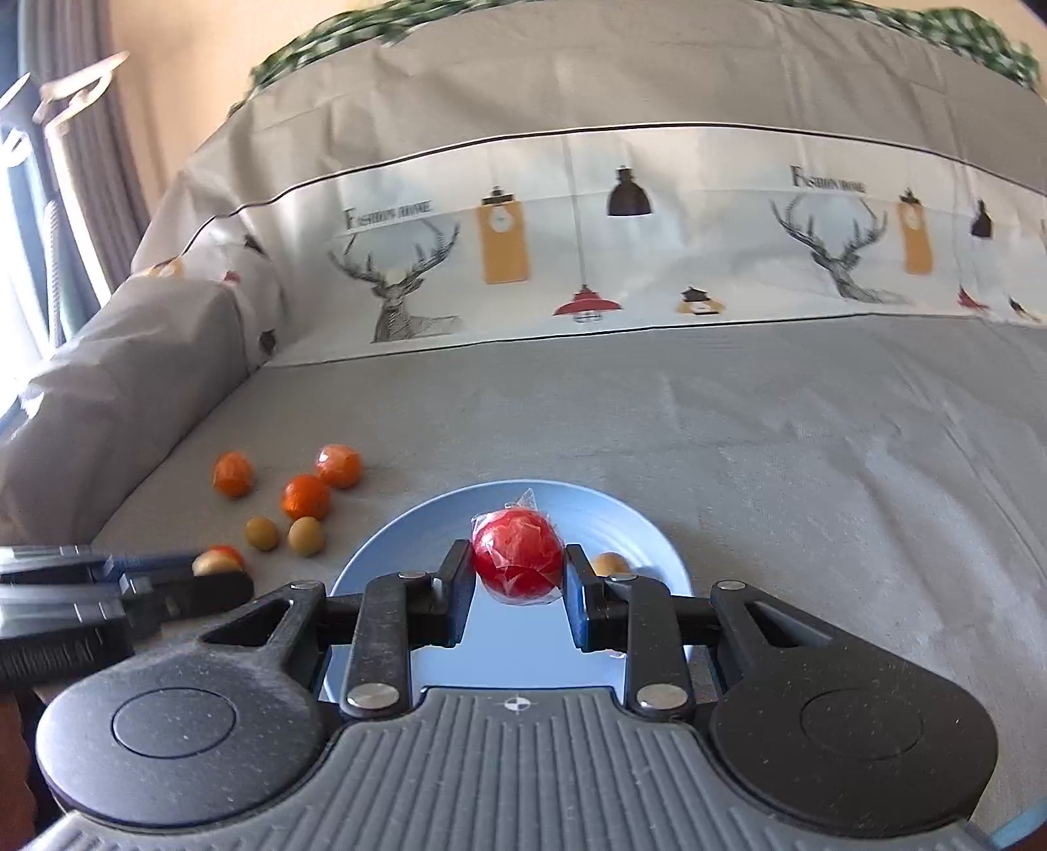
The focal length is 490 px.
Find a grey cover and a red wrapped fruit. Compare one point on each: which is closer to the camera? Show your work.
Grey cover: at (786, 458), depth ~ 32.6 cm
Red wrapped fruit: at (517, 555), depth ~ 13.4 cm
Depths: 13.4 < 32.6
Closer to the camera: red wrapped fruit
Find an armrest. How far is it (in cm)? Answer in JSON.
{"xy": [119, 392], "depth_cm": 35.9}
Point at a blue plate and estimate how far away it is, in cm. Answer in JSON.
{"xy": [418, 531], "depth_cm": 30.2}
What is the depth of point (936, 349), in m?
0.40
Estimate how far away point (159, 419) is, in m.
0.41
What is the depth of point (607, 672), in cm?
22.3
